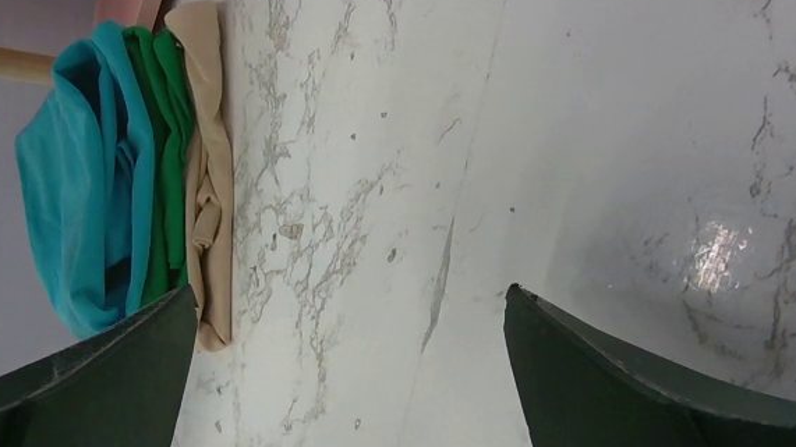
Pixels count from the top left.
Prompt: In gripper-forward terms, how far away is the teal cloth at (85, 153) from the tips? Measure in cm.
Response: Close to 17.7 cm.

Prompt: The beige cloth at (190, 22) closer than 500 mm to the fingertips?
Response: Yes

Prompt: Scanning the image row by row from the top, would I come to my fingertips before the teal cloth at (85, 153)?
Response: No.

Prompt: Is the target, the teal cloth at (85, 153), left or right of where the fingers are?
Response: That's left.

